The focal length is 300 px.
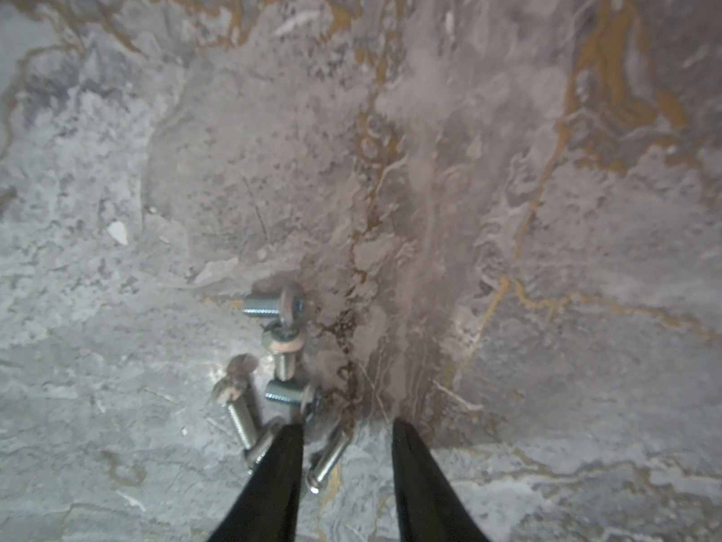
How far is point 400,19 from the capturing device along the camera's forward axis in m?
0.063

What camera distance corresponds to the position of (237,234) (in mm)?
79

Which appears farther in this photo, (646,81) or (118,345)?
(118,345)

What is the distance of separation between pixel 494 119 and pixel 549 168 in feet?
0.056

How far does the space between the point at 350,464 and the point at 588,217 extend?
0.097 metres

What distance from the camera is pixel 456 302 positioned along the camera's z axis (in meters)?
0.083

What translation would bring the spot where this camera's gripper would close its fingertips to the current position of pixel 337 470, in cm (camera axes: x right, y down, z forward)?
(-0.5, 1.4, 0.8)

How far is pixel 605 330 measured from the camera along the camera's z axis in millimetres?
84

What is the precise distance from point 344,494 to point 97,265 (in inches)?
4.12

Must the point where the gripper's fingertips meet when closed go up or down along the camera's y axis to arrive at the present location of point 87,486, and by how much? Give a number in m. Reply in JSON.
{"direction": "down", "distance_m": 0.027}

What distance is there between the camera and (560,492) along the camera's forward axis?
103 mm

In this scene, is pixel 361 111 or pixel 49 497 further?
pixel 49 497

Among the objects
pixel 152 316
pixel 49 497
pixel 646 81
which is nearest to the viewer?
pixel 646 81

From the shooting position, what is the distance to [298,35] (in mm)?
65

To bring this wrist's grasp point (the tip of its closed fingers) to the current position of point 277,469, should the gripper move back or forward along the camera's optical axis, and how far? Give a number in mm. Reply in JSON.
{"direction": "back", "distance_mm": 23}

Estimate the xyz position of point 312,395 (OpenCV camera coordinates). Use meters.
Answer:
(-0.015, 0.035, 0.093)

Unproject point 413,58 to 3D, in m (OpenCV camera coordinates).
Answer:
(0.011, -0.043, 0.066)

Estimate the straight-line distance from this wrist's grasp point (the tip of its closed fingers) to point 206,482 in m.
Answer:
0.058

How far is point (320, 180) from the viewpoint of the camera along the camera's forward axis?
7.4cm

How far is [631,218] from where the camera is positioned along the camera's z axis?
0.245 feet

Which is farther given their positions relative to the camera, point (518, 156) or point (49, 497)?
point (49, 497)

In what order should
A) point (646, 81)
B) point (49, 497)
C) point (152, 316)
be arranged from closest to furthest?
point (646, 81), point (152, 316), point (49, 497)

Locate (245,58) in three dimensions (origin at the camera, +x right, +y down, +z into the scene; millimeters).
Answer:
(-26, -45, 66)

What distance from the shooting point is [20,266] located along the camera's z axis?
84mm

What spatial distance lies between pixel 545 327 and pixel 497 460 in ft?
0.150

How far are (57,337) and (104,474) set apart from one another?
0.177 ft

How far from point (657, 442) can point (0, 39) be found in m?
0.201
